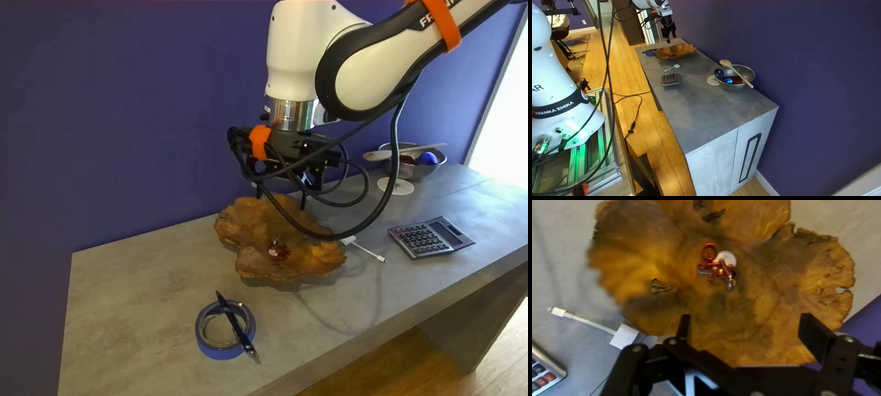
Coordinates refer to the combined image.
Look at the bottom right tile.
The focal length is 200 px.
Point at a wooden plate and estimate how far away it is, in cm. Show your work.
Pixel: (777, 289)
Edges: (592, 283), (854, 283)
Size in the image = 854 − 592 = 262 px
True size ≈ 32.8 cm
Distance from the camera = focal length × true size / size in the image = 200 × 32.8 / 262 = 25.0 cm
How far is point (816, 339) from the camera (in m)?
0.136
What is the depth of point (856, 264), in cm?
29.2
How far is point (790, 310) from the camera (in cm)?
28.1
